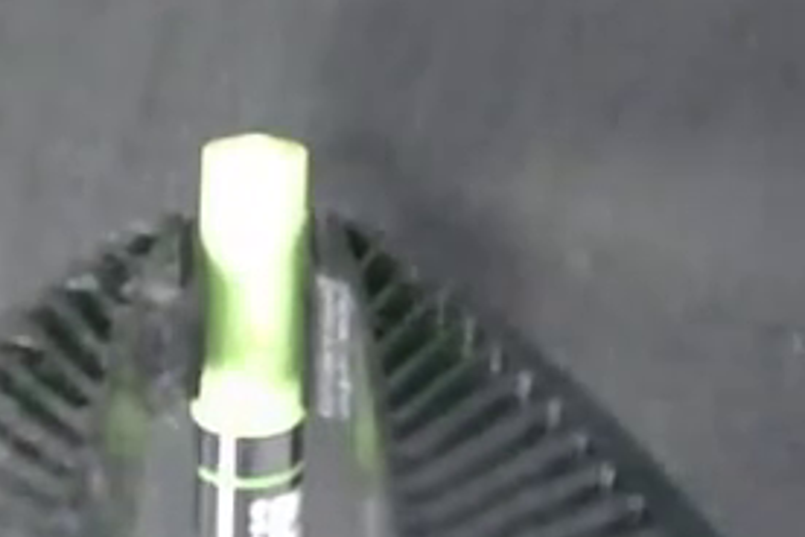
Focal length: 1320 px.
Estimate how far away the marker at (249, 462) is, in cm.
12.9
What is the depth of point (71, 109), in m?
0.138
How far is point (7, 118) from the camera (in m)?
0.139
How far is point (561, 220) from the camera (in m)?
0.140
